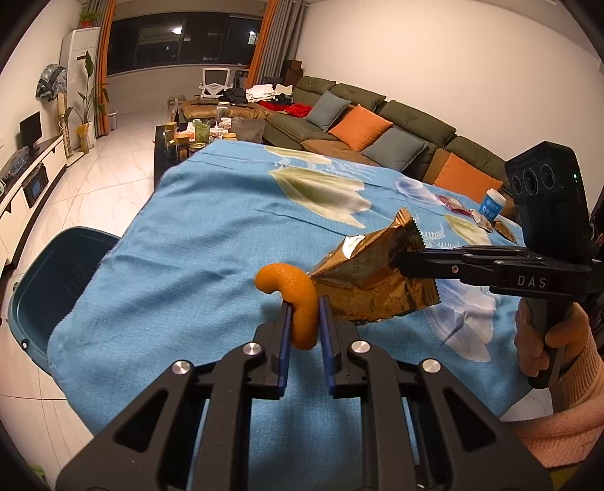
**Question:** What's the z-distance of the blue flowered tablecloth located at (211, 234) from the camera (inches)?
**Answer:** 8

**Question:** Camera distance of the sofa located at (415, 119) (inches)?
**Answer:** 60

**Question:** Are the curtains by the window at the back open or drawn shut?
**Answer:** open

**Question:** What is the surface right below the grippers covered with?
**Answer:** It is covered with a blue cloth with a large flower pattern.

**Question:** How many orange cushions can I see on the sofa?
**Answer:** two

